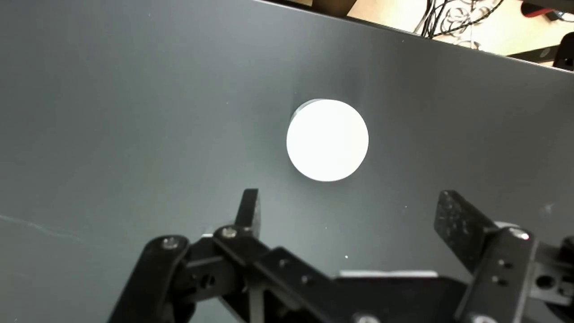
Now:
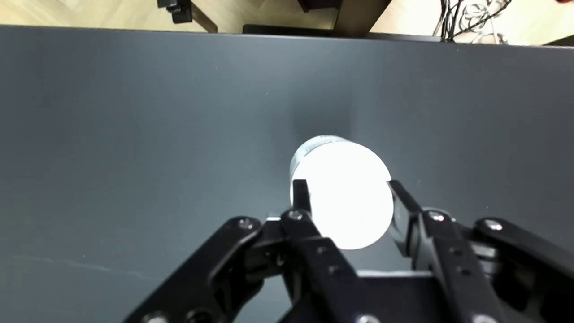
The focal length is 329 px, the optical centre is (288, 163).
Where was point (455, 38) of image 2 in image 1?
[435, 38]
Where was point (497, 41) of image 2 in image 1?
[473, 48]
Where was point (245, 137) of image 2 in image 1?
[174, 95]
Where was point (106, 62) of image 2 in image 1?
out of view
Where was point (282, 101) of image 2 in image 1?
[217, 64]
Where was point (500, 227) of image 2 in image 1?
on the gripper
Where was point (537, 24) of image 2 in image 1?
[513, 40]
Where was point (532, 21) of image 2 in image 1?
[509, 36]
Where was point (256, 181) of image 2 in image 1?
[180, 144]
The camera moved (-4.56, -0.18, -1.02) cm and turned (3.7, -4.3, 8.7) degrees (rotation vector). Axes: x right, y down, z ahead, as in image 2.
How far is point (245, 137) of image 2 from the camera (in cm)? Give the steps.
In image 1: (174, 95)
Lens distortion: small
Corrected for the turn = (174, 95) rotated by (-3.7, 4.3, -8.7) degrees = (195, 134)
Disparity in x = 195 - 245 = -50 px
Pixels from centre = 195 - 288 = -93 px
Depth = (focal length × move right - pixels from centre × move ahead) / disparity = (329 × (-4.56) - (-93) × (-1.02)) / (-50) = (-1500.24 - 94.86) / (-50) = -1595.1 / (-50) = 31.9 cm
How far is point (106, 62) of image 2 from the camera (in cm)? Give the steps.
In image 1: out of view, so can't triangulate
Estimated depth ≈ 31.1 cm
